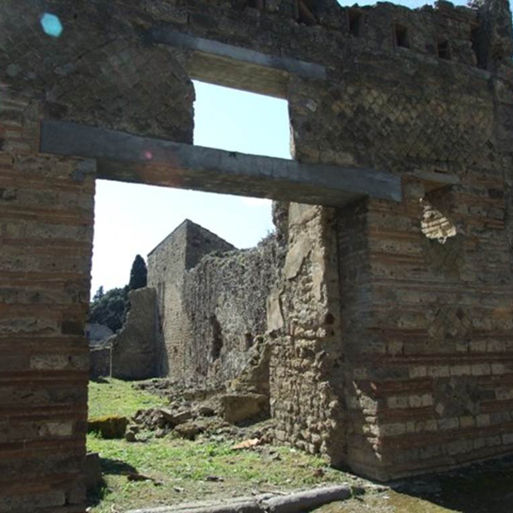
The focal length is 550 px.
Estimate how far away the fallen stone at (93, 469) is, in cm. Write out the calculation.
Edge pixels: (92, 452), (94, 490)
True size ~ 36.8 cm
Size in pixels = sqrt((94 - 92)**2 + (490 - 452)**2) = 38 px
Depth = focal length * true size / size in pixels = 550 * 36.8 / 38 = 532.6 cm
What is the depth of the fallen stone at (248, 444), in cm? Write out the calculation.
Edge pixels: (231, 446), (261, 441)
True size ~ 39.9 cm
Size in pixels = sqrt((261 - 231)**2 + (446 - 441)**2) = 30 px
Depth = focal length * true size / size in pixels = 550 * 39.9 / 30 = 731.5 cm
